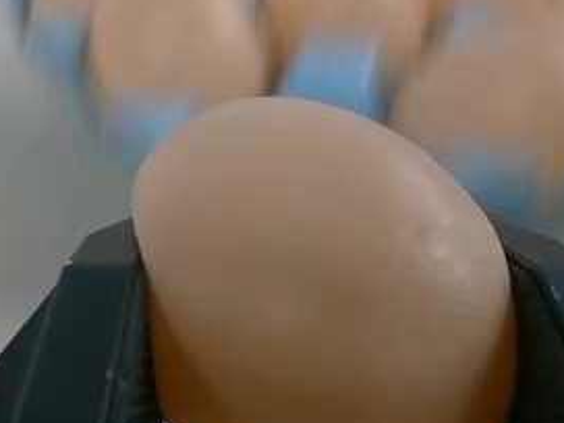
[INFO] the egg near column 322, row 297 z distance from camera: 7.5 centimetres.
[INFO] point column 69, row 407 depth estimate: 6.4 centimetres.
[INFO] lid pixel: Lid not found.
